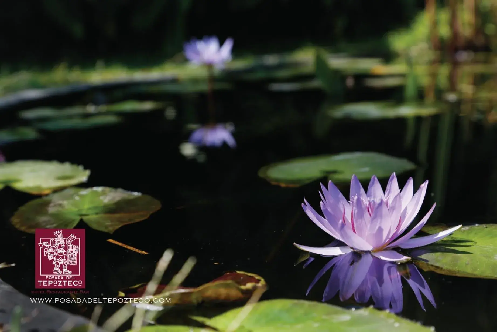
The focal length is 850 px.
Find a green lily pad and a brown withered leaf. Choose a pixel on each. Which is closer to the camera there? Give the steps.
Green lily pad: pixel (334, 168), depth ≈ 96.4 cm
Brown withered leaf: pixel (207, 290), depth ≈ 63.5 cm
Depths: 63.5 < 96.4
Closer to the camera: brown withered leaf
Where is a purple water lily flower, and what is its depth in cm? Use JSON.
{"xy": [373, 220], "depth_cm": 66.4}
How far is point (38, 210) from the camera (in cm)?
86.1
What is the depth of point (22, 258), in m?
0.744
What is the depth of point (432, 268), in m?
0.671
